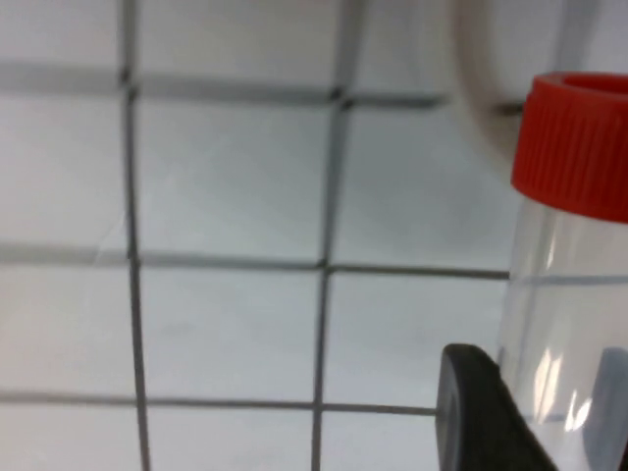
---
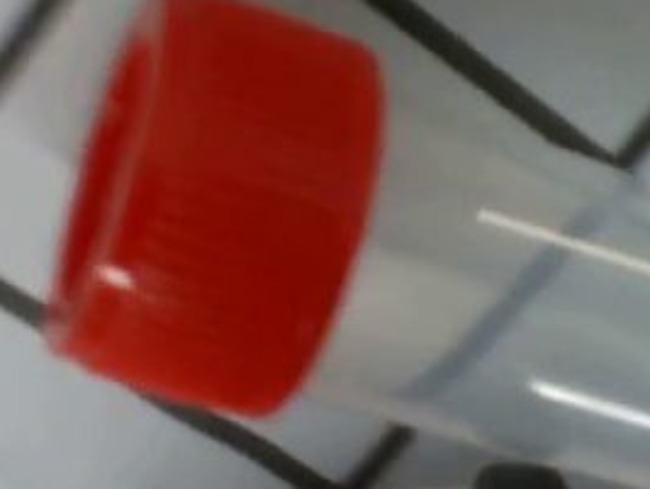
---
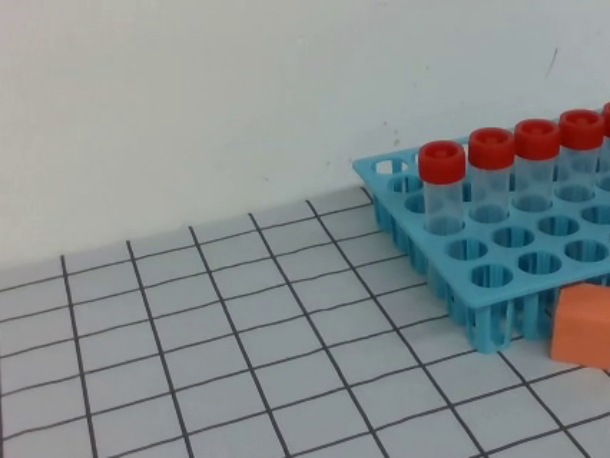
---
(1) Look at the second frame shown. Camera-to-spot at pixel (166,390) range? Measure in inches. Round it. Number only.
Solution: 4
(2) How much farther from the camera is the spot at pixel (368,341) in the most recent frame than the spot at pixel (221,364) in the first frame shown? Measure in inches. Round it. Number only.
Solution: 14
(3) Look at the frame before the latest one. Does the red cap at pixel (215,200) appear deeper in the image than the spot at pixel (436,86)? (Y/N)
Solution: N
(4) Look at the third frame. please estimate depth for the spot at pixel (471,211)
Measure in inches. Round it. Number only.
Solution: 22
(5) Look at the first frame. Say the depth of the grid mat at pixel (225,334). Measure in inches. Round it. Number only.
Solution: 6
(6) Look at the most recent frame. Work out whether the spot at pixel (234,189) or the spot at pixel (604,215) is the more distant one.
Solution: spot at pixel (234,189)
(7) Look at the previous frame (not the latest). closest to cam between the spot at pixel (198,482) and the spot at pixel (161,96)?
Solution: spot at pixel (161,96)
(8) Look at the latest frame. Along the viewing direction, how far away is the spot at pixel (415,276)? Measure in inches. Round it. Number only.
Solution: 23
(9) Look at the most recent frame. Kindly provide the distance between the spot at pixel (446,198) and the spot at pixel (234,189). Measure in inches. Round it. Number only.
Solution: 7
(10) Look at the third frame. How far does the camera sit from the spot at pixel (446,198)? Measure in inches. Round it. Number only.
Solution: 21
